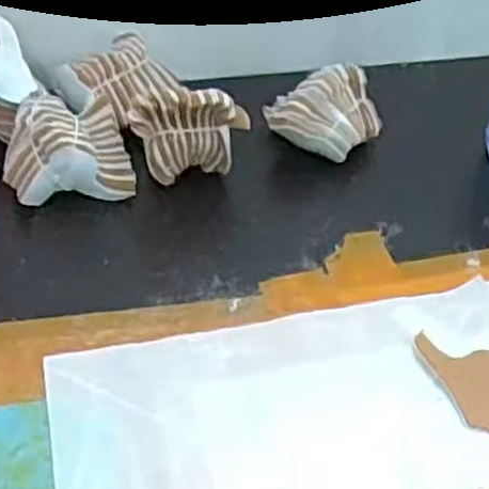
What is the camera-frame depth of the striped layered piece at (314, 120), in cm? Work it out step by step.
Edge pixels: (271, 130), (362, 68)
Actual size across the view ≈ 7.9 cm
Apparent size = √((362 - 271)² + (130 - 68)²) = 110 px
Focal length ≈ 800 px
Distance from the camera = focal length × actual size / apparent size = 800 × 7.9 / 110 = 57.5 cm
